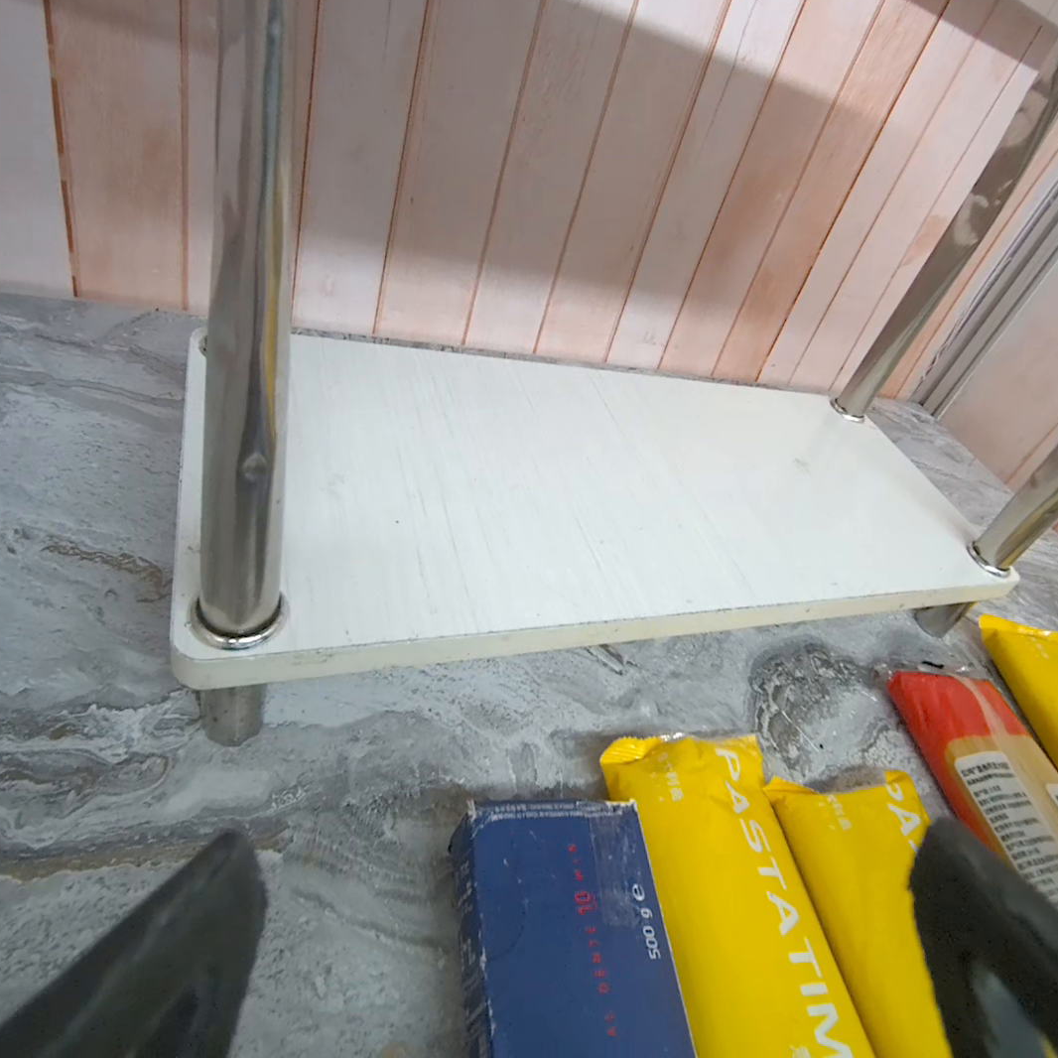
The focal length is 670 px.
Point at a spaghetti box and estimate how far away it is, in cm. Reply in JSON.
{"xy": [568, 969], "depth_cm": 21.5}
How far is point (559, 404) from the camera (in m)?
0.411
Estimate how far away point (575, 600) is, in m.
0.297
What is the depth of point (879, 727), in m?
0.405
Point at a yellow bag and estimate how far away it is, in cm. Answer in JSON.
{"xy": [766, 997], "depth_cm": 24.2}
